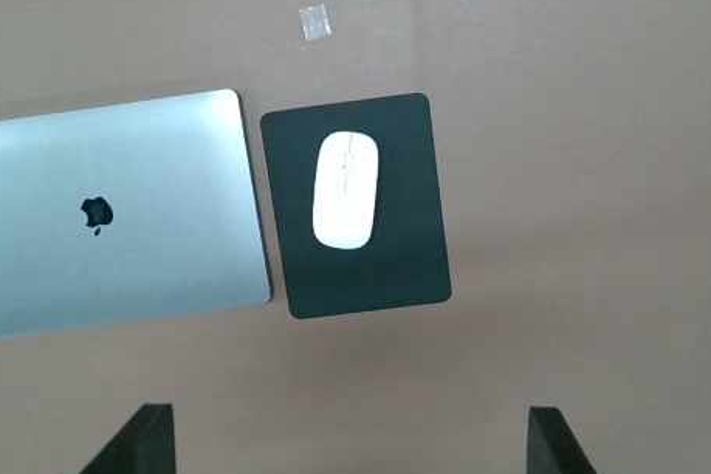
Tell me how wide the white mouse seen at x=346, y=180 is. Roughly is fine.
Around 0.06 meters

